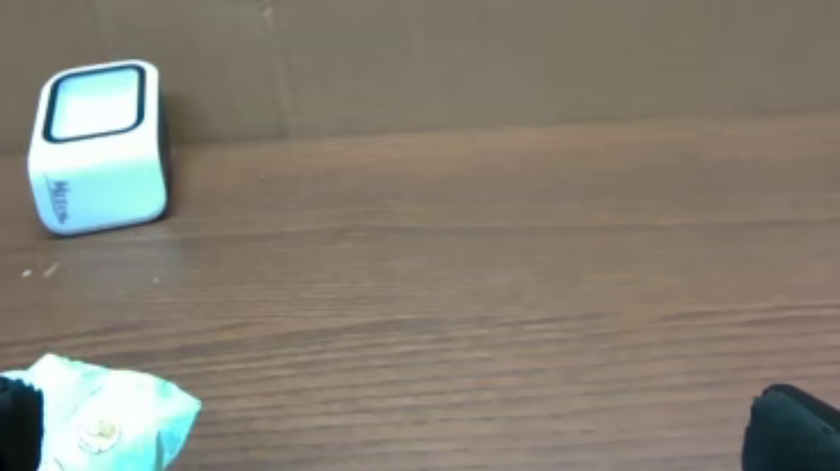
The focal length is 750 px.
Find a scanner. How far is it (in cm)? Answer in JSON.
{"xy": [99, 149], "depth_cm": 51.4}
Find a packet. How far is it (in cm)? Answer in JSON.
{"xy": [92, 440], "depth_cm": 19.7}
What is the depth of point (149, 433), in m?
0.206
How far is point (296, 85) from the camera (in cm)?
63.5
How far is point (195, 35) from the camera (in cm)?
62.4
